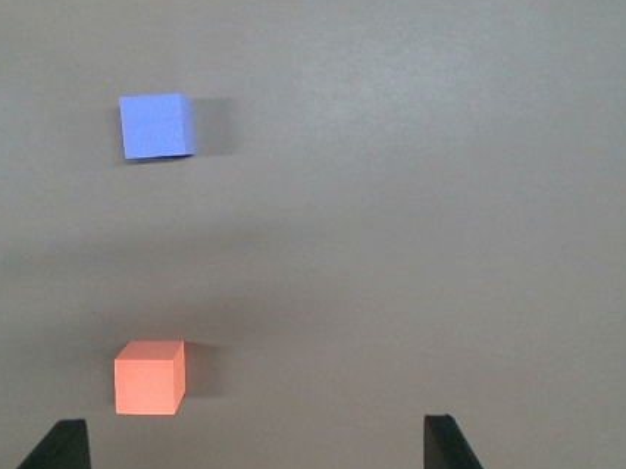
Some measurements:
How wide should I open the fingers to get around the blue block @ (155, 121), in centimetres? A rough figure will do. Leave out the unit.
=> 7
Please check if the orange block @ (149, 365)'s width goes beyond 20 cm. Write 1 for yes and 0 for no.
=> 0
